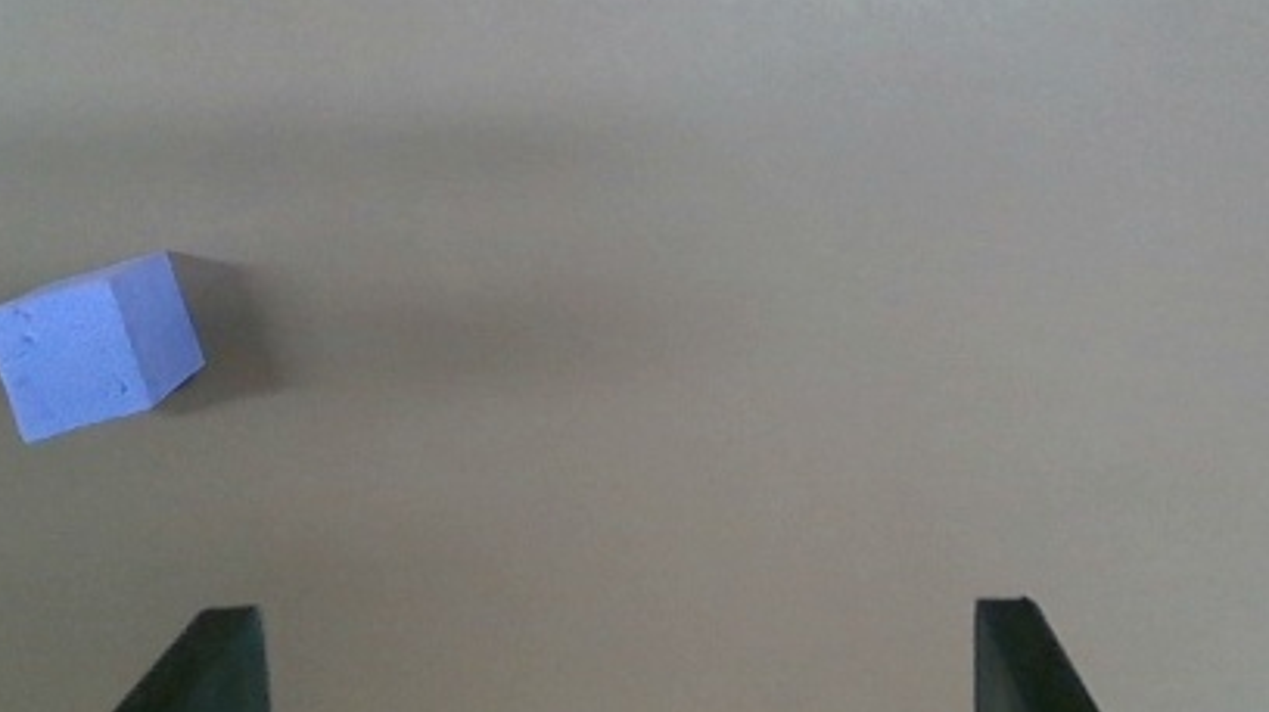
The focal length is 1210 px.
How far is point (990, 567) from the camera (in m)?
0.61
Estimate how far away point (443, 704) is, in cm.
61.4
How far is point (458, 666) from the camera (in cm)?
61.1
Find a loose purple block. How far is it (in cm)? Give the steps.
Location: (94, 352)
Edge pixels: (72, 277), (119, 418)
Size in the image = √((119 − 72)² + (418 − 277)²) = 149 px
Physical size ≈ 6.5 cm
Distance = focal length × physical size ÷ size in the image = 1210 × 6.5 ÷ 149 = 52.8 cm
